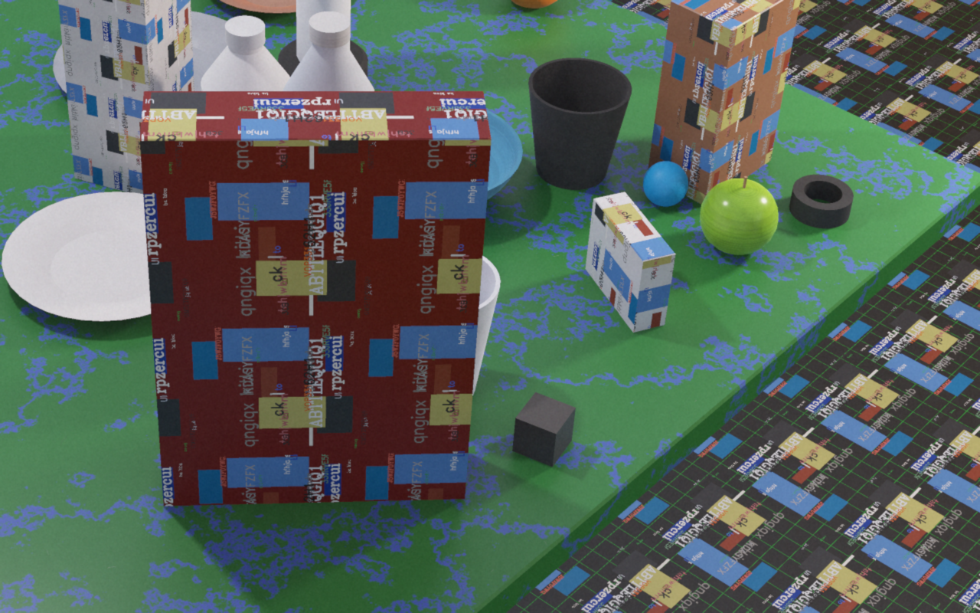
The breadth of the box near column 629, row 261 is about 0.3 ft.
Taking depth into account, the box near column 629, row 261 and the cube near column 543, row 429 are 0.6 ft apart.
